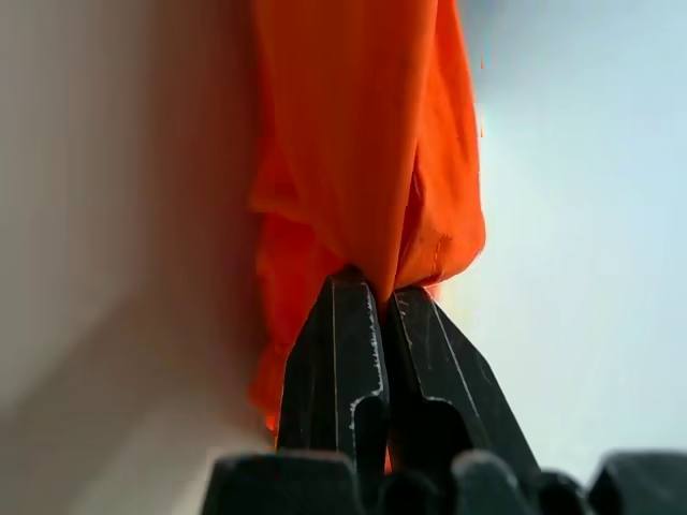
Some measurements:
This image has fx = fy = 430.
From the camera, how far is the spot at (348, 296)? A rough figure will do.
0.07 m

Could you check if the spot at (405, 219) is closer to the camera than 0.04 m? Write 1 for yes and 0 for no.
0

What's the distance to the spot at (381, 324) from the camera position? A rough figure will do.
0.08 m

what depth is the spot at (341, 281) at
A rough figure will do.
0.08 m

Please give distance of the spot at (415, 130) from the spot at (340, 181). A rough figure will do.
0.02 m

